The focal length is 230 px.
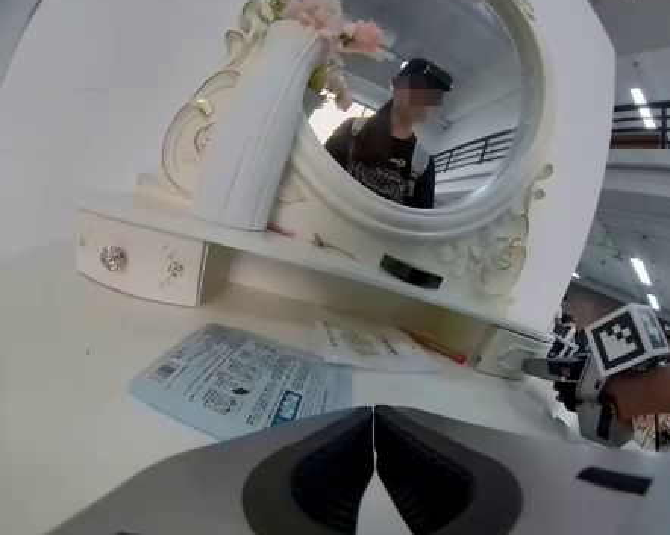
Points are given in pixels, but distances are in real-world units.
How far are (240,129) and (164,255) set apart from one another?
143mm

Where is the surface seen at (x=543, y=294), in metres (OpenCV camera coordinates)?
(0.525, 0.053, 0.434)

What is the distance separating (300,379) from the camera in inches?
6.79

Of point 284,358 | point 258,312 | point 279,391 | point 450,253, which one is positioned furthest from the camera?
point 450,253

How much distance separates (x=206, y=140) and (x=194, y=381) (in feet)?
0.957

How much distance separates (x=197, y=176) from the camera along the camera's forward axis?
0.225m

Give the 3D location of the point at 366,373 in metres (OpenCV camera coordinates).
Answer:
(0.029, 0.106, 0.210)

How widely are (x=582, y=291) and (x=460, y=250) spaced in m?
5.995

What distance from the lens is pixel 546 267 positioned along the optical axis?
0.411 metres

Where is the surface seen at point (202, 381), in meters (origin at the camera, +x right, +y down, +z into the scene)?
(-0.094, 0.075, 0.138)

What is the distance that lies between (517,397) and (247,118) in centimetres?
48.0

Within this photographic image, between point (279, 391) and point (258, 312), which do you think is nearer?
point (279, 391)

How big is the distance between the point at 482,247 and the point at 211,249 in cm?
42.2

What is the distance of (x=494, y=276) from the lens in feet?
1.240

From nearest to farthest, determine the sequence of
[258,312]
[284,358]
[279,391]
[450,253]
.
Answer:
[279,391] → [284,358] → [258,312] → [450,253]

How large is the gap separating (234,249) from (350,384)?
239 mm

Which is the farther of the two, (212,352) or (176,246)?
(176,246)

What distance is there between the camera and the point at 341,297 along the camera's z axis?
34.9cm

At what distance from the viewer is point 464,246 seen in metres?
0.368

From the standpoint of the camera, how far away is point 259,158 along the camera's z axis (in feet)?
0.756

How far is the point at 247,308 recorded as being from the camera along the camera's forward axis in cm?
26.7

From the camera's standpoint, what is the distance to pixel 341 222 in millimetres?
334

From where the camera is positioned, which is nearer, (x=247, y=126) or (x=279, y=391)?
(x=279, y=391)
